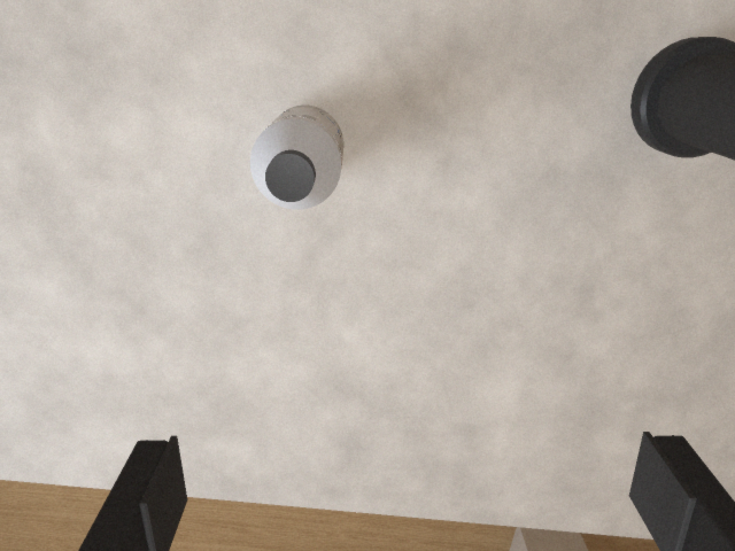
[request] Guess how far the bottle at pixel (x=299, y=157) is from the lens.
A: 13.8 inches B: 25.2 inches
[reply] A
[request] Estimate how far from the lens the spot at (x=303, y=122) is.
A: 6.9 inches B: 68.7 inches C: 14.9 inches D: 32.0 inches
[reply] C
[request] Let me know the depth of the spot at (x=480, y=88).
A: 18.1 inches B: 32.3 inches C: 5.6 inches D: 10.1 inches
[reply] A
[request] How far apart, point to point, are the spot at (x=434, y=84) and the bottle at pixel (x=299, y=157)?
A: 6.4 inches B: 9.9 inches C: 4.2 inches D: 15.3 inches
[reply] A
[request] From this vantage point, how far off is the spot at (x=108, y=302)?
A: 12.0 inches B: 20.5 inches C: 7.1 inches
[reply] B
